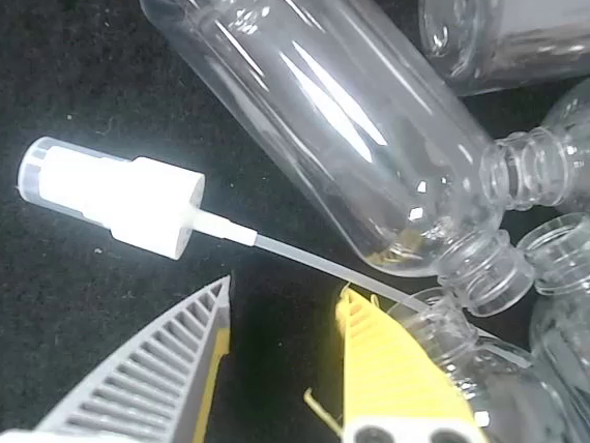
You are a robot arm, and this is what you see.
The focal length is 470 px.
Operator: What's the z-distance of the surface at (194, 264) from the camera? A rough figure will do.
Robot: 6 inches
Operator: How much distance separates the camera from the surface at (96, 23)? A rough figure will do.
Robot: 6 inches
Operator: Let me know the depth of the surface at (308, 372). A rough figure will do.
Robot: 6 inches
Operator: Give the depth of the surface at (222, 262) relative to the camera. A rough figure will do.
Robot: 6 inches
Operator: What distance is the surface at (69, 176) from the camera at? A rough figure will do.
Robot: 5 inches
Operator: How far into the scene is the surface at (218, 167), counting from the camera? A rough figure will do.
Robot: 6 inches
